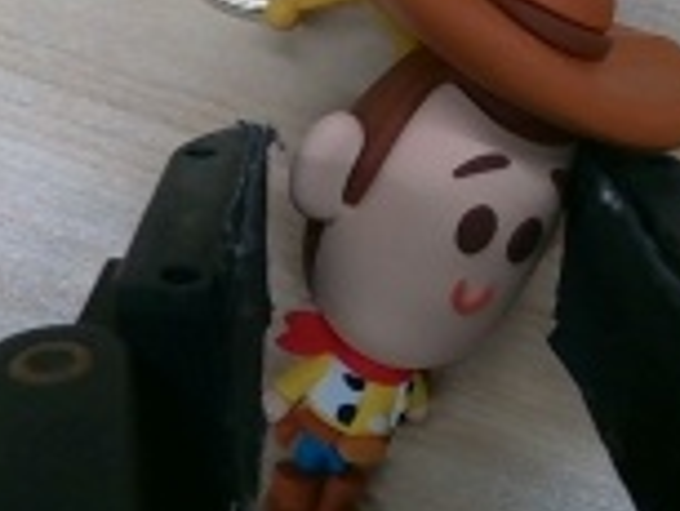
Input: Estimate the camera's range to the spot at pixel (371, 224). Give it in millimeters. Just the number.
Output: 84
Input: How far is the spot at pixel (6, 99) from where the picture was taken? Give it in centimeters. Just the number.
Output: 11.6
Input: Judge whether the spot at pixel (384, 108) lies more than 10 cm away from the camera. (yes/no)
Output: No.
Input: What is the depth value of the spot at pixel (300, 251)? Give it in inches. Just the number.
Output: 4.0
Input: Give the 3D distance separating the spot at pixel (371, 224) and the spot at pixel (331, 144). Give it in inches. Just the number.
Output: 0.3
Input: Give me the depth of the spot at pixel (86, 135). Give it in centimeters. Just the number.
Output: 11.6
